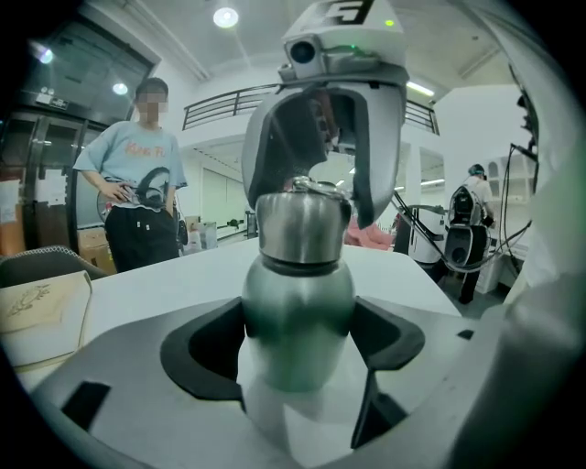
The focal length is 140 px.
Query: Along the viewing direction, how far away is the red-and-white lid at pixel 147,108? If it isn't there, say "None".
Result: None
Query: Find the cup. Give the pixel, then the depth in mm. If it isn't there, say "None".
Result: 298,284, 71mm
